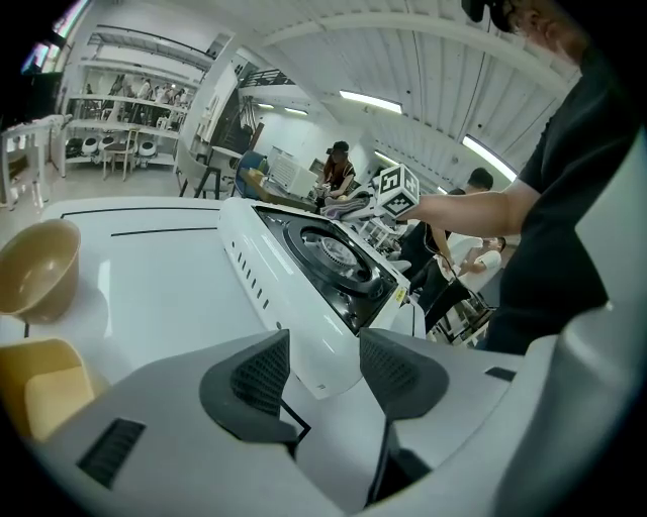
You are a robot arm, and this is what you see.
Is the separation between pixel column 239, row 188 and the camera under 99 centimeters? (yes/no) no
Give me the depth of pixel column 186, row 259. 17.4 centimeters
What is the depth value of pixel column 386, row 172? 29.5 centimeters
